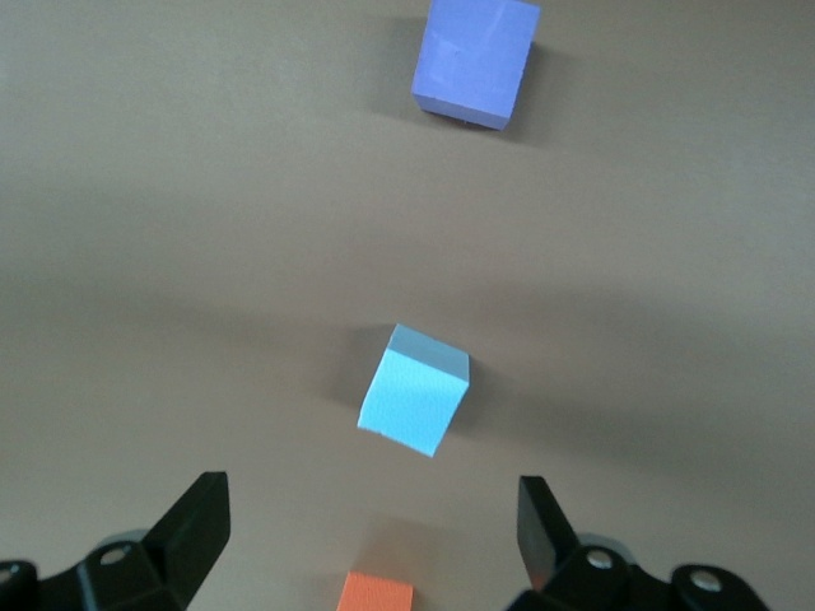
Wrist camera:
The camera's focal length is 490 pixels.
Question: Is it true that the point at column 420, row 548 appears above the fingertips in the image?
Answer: No.

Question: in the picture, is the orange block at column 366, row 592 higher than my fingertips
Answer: No.

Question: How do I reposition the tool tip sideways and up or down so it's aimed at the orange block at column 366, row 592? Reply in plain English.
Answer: Translate 0.026 meters to the left and 0.216 meters down.

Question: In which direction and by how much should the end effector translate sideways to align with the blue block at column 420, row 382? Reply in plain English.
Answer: I'd say 0.019 meters to the right.

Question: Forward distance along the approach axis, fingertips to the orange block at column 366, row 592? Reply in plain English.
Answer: Still 0.237 meters.

